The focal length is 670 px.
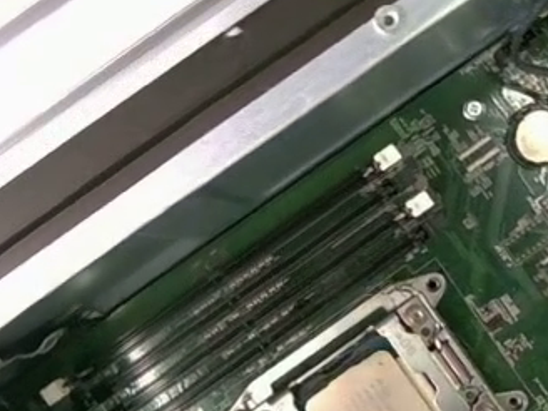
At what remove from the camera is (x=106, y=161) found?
0.11 meters

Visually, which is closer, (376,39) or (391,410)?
(376,39)

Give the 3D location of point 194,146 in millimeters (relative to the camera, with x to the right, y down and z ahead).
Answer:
(-12, -10, 110)

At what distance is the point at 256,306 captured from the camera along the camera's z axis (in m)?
0.26

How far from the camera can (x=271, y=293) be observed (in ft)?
0.84

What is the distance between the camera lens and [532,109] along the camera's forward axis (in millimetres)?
244

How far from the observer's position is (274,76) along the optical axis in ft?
0.36

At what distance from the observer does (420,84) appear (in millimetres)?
245

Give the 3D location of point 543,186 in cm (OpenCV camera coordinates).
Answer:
(10.5, -0.8, 24.8)

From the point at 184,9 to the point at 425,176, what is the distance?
12.6 centimetres

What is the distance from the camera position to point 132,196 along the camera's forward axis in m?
0.11

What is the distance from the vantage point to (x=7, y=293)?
11.3 centimetres

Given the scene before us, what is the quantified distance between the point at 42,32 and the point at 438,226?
18.5cm

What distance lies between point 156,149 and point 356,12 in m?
0.04

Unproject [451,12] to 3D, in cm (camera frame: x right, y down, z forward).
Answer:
(2.9, -3.2, 10.8)

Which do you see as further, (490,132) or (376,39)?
(490,132)

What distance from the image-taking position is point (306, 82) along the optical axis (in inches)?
4.27

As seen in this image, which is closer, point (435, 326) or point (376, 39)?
point (376, 39)

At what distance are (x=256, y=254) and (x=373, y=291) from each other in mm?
47

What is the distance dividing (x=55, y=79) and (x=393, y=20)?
0.719ft

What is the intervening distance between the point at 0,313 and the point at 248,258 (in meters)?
0.15
